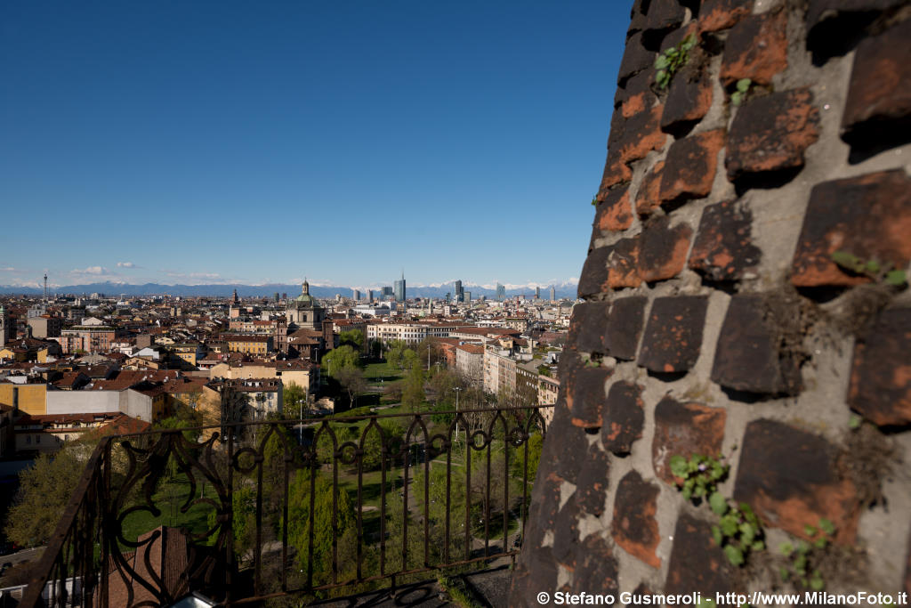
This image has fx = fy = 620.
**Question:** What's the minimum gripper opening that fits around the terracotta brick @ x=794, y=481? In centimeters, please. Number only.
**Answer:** 11.1

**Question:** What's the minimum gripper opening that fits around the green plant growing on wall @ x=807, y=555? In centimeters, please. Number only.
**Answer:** 7.6

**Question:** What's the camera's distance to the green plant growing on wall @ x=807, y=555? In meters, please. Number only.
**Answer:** 0.672

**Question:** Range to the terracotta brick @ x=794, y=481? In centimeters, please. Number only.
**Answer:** 67.9

